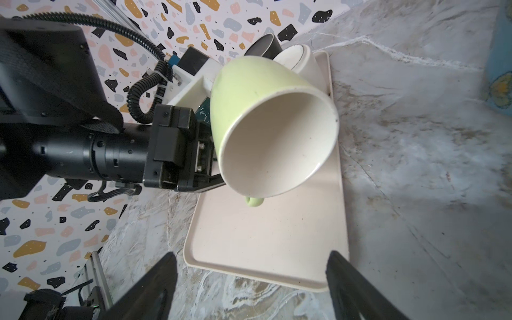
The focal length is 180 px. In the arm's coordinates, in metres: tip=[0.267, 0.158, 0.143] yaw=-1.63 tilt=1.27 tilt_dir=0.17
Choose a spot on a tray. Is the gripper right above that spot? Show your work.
Tray: at (272, 242)
Where the gripper would land: (331, 294)
Gap right in the image ≈ -0.059 m
Gap up in the image ≈ 0.056 m
Image right, in the arm's axes = (cos(yaw), sin(yaw)) = (cos(-1.63), sin(-1.63)) = (-0.059, -0.998)
Image up, in the arm's axes = (-sin(yaw), cos(yaw)) = (0.998, -0.059)
Move = gap right * image right + gap up * image up = -0.059 * (-0.059, -0.998) + 0.056 * (0.998, -0.059) = (0.059, 0.056) m
New position = tip + move = (0.267, 0.158) + (0.059, 0.056) = (0.326, 0.214) m
Distance to move = sqrt(0.059^2 + 0.056^2) = 0.081 m
Lined up (within 0.02 m)? 0.081 >= 0.02, so no
